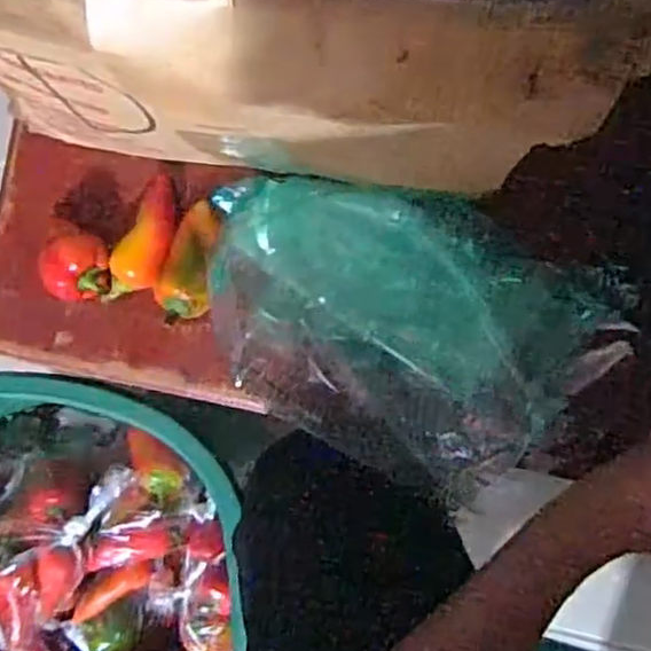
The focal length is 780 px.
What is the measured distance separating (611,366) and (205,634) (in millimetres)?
396

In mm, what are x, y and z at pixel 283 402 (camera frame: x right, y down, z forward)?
(-25, 47, 468)

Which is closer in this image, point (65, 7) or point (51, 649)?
point (65, 7)

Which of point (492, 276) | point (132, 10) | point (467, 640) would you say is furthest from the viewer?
point (492, 276)

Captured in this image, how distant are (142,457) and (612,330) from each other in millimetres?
362

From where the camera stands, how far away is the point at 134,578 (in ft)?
2.11

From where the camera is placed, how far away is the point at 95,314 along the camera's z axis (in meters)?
0.51

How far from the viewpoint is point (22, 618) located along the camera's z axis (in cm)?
58.7

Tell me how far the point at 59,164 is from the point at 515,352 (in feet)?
1.01

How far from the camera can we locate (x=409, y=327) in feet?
1.54

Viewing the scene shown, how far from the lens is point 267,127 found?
1.109ft

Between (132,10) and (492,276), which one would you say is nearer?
(132,10)

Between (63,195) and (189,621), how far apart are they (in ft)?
1.18

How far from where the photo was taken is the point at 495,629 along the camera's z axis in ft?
1.33

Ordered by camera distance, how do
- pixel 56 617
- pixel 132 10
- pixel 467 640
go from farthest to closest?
1. pixel 56 617
2. pixel 467 640
3. pixel 132 10

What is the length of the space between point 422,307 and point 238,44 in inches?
9.33

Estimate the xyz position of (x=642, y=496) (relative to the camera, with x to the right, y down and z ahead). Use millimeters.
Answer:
(167, 91, 418)

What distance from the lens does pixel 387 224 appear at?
470 millimetres

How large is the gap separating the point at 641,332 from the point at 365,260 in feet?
0.52

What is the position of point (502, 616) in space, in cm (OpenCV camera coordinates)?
(9.2, 15.2, 40.7)

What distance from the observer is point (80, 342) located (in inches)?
20.10

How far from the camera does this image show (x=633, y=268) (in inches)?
17.45

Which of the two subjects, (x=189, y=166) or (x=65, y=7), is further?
(x=189, y=166)
